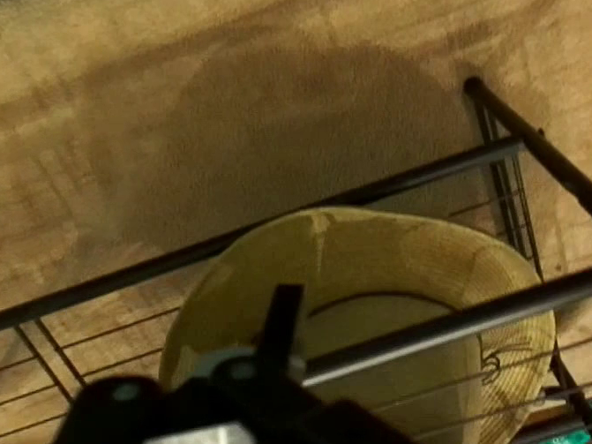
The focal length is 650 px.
**Question:** Which of these two is further from the camera: pixel (206,152), pixel (318,233)?
Options: pixel (318,233) | pixel (206,152)
**Answer:** pixel (206,152)

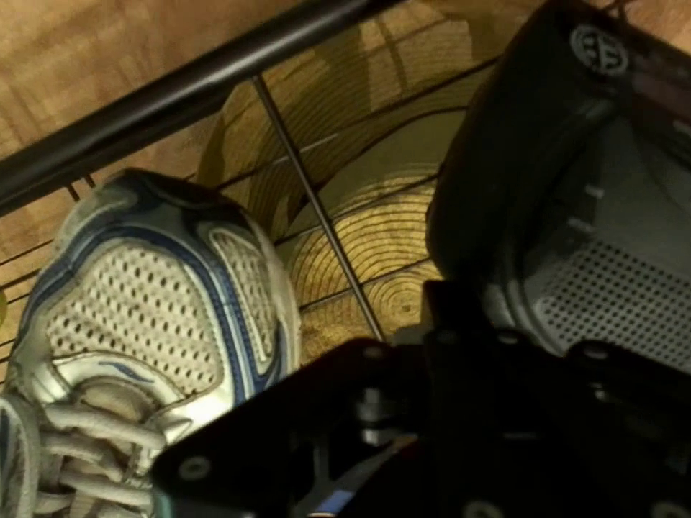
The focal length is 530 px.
**Question:** Which of these two is further from the camera: pixel (37,179), pixel (450,79)?
Options: pixel (37,179) | pixel (450,79)
**Answer:** pixel (450,79)

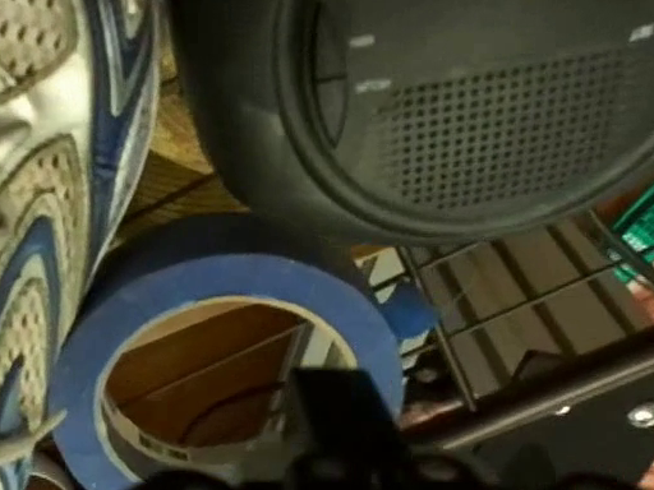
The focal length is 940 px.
**Question:** Which of these two is further from the camera: pixel (311,356), pixel (47,257)?
Options: pixel (311,356) | pixel (47,257)
**Answer:** pixel (311,356)

